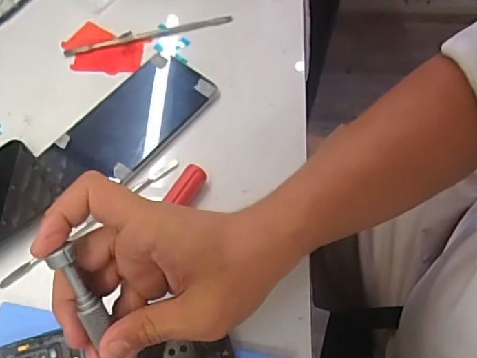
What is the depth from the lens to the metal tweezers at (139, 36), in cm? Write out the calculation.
Opposite edges: (63, 53), (232, 18)
Actual size across the line of sight ≈ 16.4 cm
Size in the image = sqrt((232 - 63)^2 + (53 - 18)^2) = 173 px
Focal length ≈ 500 px
Distance from the camera = focal length * actual size / size in the image = 500 * 16.4 / 173 = 47.4 cm
